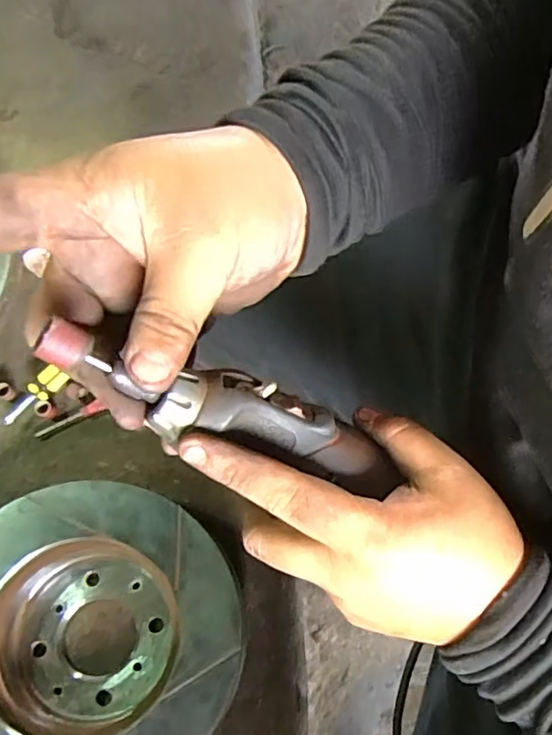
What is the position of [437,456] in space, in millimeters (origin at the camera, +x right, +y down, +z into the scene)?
(70, 42, 230)

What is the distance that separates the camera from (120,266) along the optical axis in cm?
22.4

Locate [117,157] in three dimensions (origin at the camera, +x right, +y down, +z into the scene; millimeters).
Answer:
(-47, -61, 209)

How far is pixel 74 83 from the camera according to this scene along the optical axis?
30.52 inches

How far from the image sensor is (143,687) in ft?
1.529

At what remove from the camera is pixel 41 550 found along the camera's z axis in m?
0.488

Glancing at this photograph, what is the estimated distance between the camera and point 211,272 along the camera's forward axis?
0.205m

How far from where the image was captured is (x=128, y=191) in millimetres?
204

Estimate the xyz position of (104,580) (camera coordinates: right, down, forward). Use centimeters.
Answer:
(-14.5, 19.9, 50.8)

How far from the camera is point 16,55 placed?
79.1cm

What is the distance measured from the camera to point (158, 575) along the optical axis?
1.547 feet

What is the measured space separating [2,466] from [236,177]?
0.465 meters

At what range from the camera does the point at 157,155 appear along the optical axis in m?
0.211
